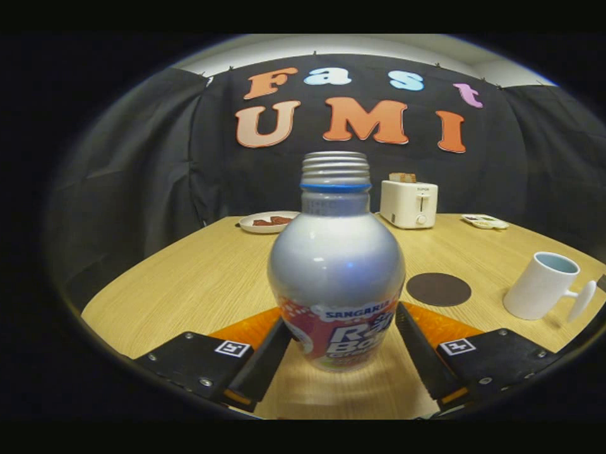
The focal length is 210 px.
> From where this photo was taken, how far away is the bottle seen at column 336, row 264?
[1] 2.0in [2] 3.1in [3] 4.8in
[2] 3.1in
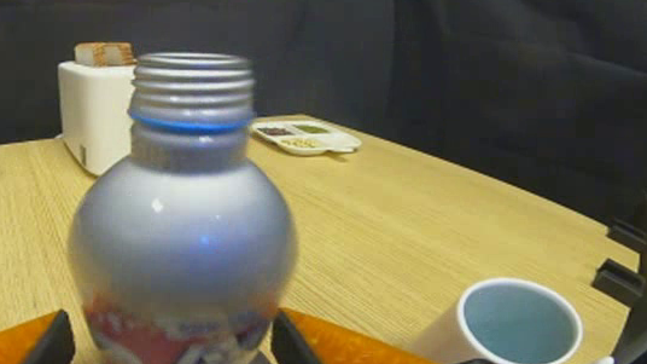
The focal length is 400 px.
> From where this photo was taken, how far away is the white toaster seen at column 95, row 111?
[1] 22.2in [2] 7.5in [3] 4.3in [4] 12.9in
[4] 12.9in
